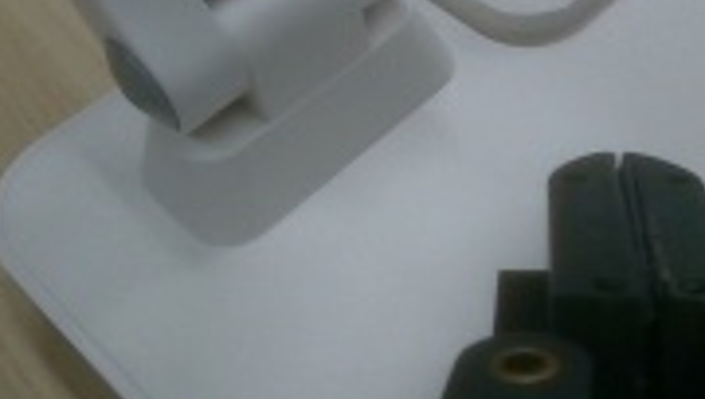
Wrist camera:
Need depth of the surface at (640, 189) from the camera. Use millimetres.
89 mm
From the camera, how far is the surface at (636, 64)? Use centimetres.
13.0 cm
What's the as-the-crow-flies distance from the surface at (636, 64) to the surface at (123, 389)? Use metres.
0.087 m
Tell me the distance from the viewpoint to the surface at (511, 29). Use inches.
5.3 in
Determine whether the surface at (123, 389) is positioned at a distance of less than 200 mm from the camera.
Yes
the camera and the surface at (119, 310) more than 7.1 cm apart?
Yes
